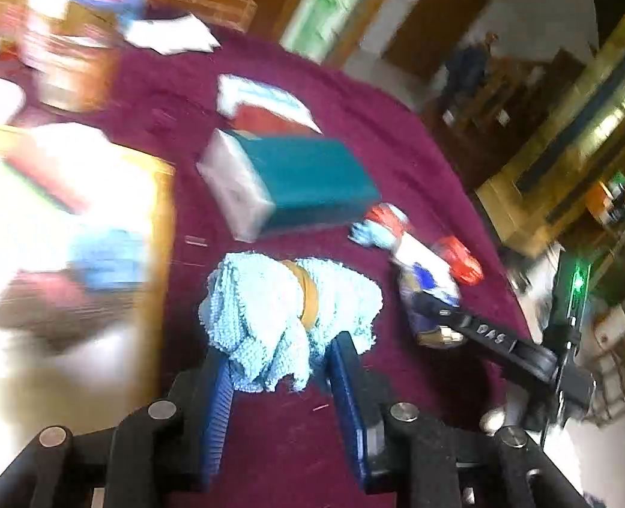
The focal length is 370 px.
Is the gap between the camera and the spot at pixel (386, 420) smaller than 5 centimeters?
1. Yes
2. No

2

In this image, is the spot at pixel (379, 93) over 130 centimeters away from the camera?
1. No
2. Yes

1

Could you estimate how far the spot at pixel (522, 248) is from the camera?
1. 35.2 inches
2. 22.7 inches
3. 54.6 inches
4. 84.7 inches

4

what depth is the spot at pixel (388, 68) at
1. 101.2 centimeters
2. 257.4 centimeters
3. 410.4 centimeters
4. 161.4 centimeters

3

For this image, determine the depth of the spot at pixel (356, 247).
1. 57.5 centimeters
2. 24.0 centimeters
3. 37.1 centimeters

3

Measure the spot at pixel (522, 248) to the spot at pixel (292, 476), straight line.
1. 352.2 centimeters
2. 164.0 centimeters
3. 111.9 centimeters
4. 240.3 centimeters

4

